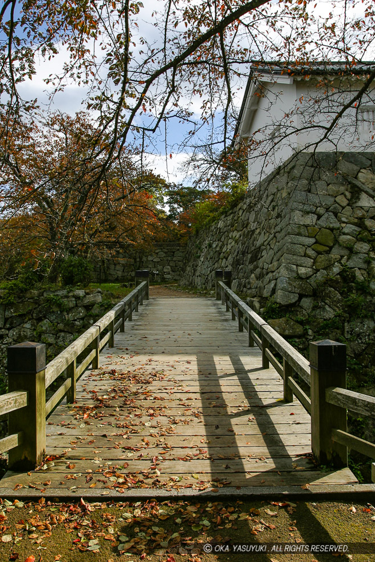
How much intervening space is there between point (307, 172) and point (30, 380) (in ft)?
28.4

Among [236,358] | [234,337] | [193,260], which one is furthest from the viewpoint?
[193,260]

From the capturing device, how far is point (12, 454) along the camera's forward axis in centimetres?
318

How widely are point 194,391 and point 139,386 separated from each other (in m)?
0.78

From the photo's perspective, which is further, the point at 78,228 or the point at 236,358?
the point at 236,358

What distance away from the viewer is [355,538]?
2.40 meters

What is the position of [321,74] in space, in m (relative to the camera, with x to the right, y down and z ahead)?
(2.37, -3.66, 6.79)

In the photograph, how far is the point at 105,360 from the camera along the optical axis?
20.9ft

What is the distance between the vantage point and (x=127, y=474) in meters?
3.16

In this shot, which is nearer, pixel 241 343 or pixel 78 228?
pixel 78 228

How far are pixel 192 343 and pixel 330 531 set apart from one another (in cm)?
503

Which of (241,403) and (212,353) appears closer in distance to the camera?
(241,403)

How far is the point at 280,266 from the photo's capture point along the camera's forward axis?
29.7 ft

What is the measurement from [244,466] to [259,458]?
209 millimetres

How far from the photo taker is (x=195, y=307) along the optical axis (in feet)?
37.3

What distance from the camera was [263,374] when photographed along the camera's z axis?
5.61 m

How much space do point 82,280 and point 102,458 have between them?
28.4ft

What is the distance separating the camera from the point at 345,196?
9.59m

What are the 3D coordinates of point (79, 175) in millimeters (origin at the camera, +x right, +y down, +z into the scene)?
(-1263, -1233, 4466)

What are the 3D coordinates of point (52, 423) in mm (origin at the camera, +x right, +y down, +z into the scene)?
(-1446, 1528, 4126)

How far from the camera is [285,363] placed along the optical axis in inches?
175

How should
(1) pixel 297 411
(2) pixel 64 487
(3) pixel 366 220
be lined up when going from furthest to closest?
(3) pixel 366 220, (1) pixel 297 411, (2) pixel 64 487

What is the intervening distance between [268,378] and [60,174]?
380 centimetres
